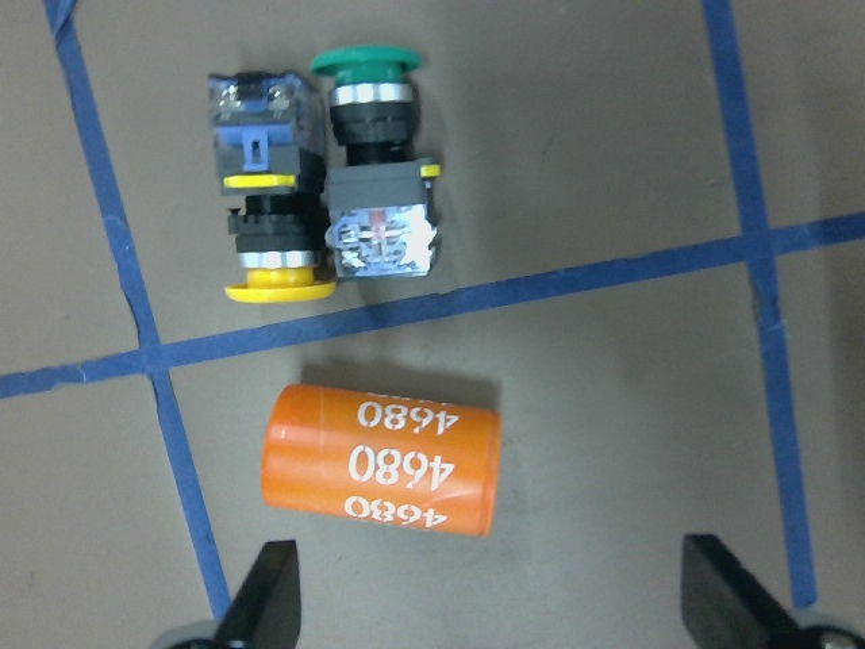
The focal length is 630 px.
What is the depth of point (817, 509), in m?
0.249
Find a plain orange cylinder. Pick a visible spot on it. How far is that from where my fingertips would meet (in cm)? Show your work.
Where the fingertips would meet: pixel (484, 552), depth: about 16.0 cm
Plain orange cylinder: pixel (392, 460), depth: about 21.1 cm
Ahead = object depth - fingertip depth = 21.1 - 16.0 = 5.1 cm
Right of the fingertips: about -2.7 cm
Down from the fingertips: about -1.3 cm
Distance = sqrt(ahead^2 + right^2 + down^2) = sqrt(5.1^2 + (-2.7)^2 + (-1.3)^2) = 5.9 cm
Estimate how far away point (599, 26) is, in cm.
22.8
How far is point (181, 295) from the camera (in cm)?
25.2
